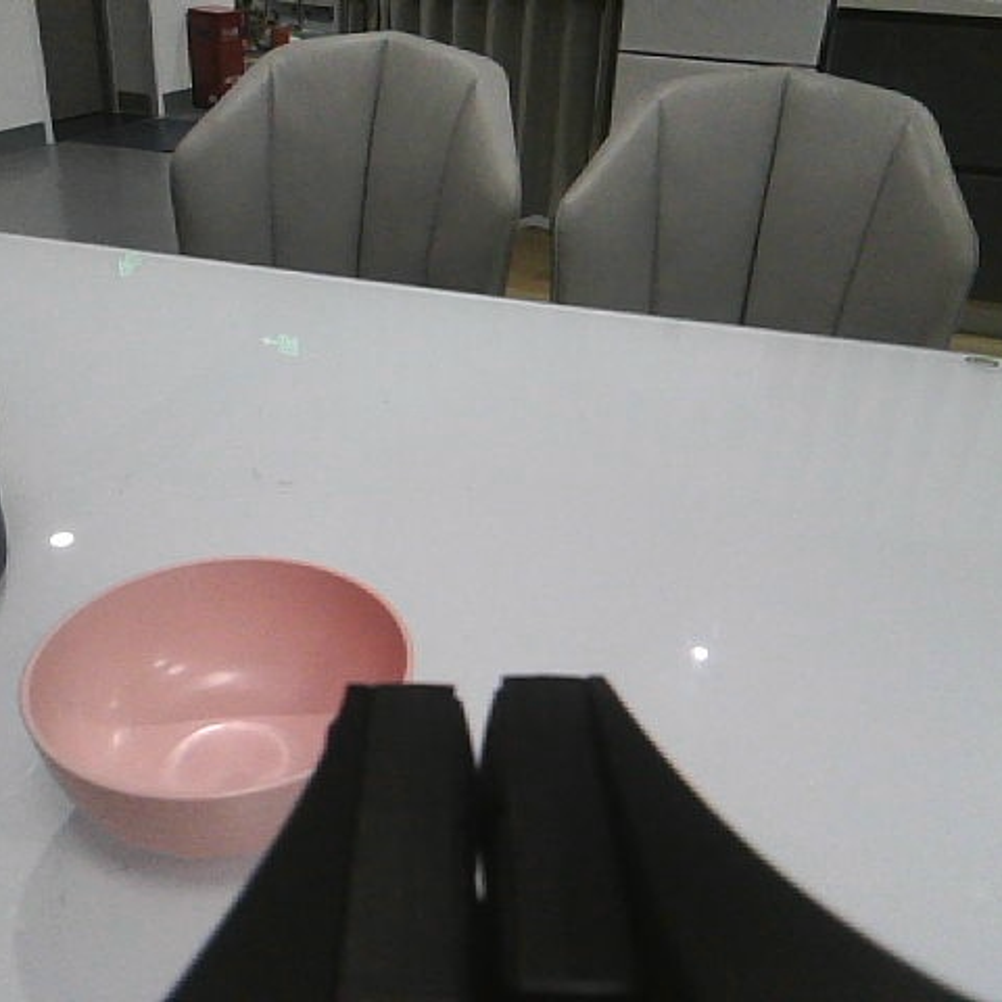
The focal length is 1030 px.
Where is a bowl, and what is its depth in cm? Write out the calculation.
Position in the image: (182, 700)
Edge pixels: (95, 817), (304, 564)
Span in pixels = √((304 - 95)² + (817 - 564)²) = 328 px
True span ≈ 13.0 cm
Depth = focal length · true span / span in pixels = 1030 · 13.0 / 328 = 40.8 cm
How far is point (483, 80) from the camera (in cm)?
134.7
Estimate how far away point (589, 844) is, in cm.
8.4
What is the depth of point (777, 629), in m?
0.505
